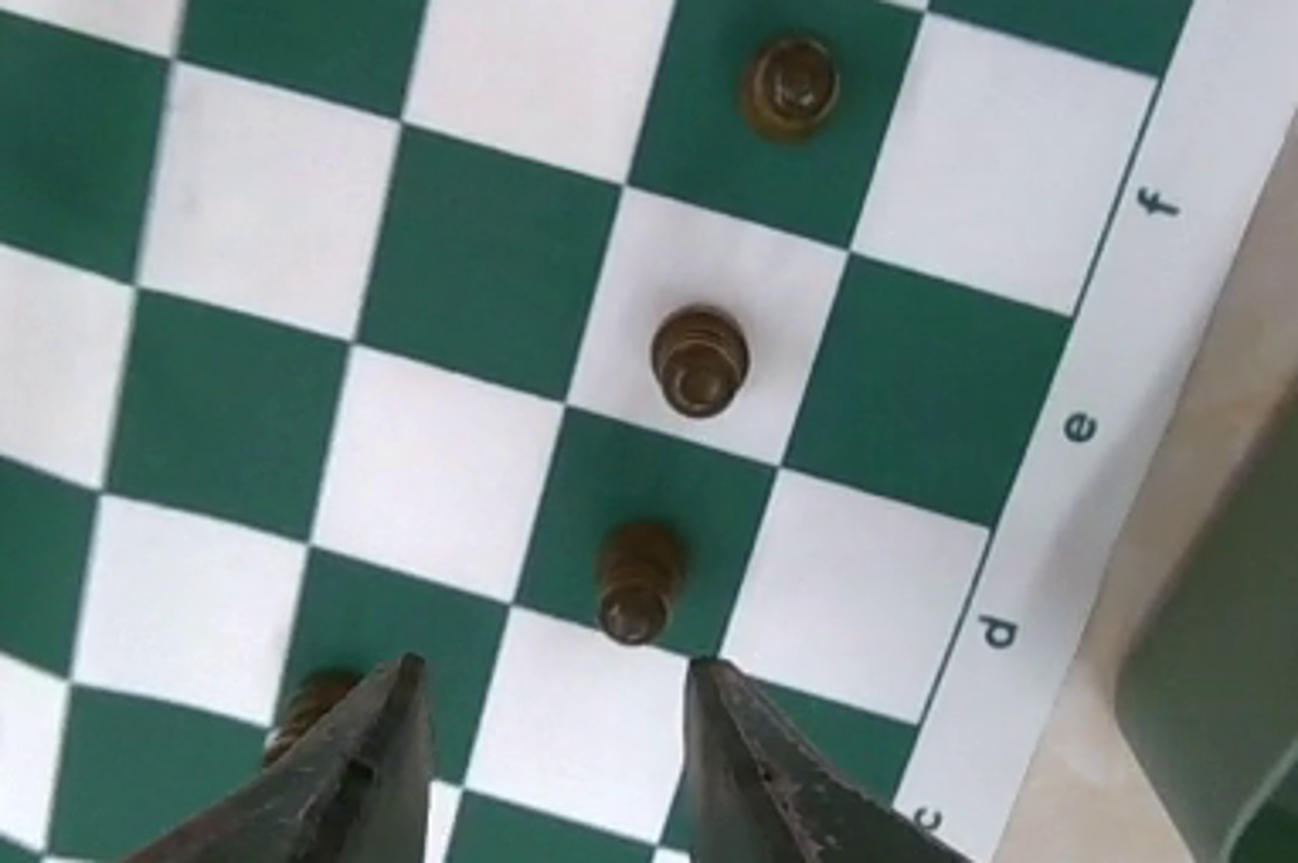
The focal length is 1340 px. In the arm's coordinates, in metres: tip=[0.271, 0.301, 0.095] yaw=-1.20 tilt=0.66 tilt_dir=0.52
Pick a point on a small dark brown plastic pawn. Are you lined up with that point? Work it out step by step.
Small dark brown plastic pawn: at (640, 562)
Spot straight below the gripper: (611, 533)
Offset right in the image ≈ 0.006 m
Offset up in the image ≈ -0.002 m
Image right, in the arm's axes = (cos(yaw), sin(yaw)) = (cos(-1.20), sin(-1.20)) = (0.362, -0.932)
Image up, in the arm's axes = (-sin(yaw), cos(yaw)) = (0.932, 0.362)
Move = offset right × image right + offset up × image up = 0.006 × (0.362, -0.932) + (-0.002) × (0.932, 0.362) = (0.000, -0.006) m
Goal = tip + move = (0.271, 0.301) + (0.000, -0.006) = (0.271, 0.295) m
Distance to move = √(0.000² + (-0.006)²) = 0.006 m
Lined up (within 0.02 m)? 0.006 < 0.02, so yes
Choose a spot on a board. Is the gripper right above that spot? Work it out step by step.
Board: at (300, 171)
Spot straight below the gripper: (611, 533)
Offset right in the image ≈ -0.052 m
Offset up in the image ≈ 0.058 m
Image right, in the arm's axes = (cos(yaw), sin(yaw)) = (cos(-1.20), sin(-1.20)) = (0.362, -0.932)
Image up, in the arm's axes = (-sin(yaw), cos(yaw)) = (0.932, 0.362)
Move = offset right × image right + offset up × image up = -0.052 × (0.362, -0.932) + 0.058 × (0.932, 0.362) = (0.035, 0.069) m
Goal = tip + move = (0.271, 0.301) + (0.035, 0.069) = (0.306, 0.370) m
Distance to move = √(0.035² + 0.069²) = 0.077 m
Lined up (within 0.02 m)? 0.077 ≥ 0.02, so no
